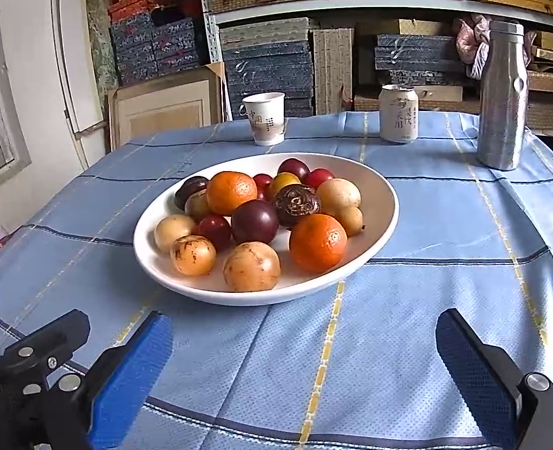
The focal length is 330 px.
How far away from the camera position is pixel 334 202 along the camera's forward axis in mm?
316

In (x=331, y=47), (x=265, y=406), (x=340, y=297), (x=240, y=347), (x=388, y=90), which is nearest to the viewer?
(x=265, y=406)

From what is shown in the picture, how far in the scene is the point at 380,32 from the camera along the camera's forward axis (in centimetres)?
117.1

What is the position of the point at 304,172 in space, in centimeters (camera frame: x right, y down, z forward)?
(3.2, -5.9, 37.0)

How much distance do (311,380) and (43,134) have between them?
1.540m

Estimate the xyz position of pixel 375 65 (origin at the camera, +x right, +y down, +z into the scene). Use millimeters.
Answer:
(400, -661, 1211)

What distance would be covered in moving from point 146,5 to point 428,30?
53.69 inches

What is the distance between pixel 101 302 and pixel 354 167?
1.004ft

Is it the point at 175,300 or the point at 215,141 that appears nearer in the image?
the point at 175,300

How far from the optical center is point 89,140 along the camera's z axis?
1.449 m

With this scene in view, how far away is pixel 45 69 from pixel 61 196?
1.113 m

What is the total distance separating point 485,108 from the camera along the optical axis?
0.372 m

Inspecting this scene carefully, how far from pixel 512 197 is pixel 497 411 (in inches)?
13.61

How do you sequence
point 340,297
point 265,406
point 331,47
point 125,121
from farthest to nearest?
point 125,121 → point 331,47 → point 340,297 → point 265,406

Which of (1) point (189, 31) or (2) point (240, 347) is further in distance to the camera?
(1) point (189, 31)

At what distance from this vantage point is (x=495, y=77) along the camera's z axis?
0.335 m

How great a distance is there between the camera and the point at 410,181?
1.282 ft

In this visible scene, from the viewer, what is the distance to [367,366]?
19.4cm

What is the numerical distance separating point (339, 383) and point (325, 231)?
111 mm

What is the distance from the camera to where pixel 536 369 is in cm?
14.5

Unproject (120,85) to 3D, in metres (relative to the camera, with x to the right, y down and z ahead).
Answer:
(-0.885, -0.764, 1.578)

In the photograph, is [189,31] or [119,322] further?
[189,31]

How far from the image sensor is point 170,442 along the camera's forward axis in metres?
0.162
